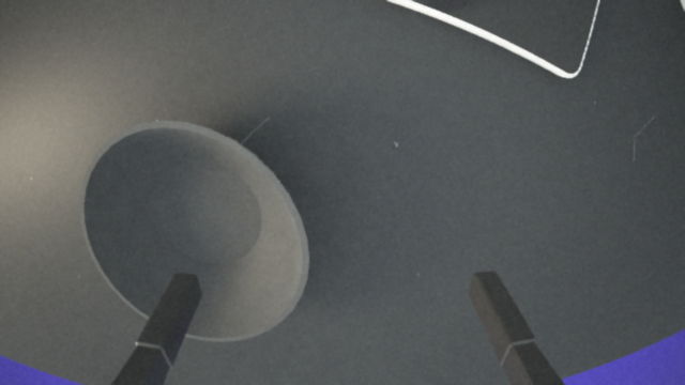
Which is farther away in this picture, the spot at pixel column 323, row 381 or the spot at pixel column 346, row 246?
the spot at pixel column 323, row 381
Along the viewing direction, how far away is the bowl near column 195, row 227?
18.6 cm
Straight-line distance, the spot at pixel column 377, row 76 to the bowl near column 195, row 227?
13.0 cm
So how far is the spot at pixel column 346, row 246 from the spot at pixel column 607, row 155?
17.8 cm
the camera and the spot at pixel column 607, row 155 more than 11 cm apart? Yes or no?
yes
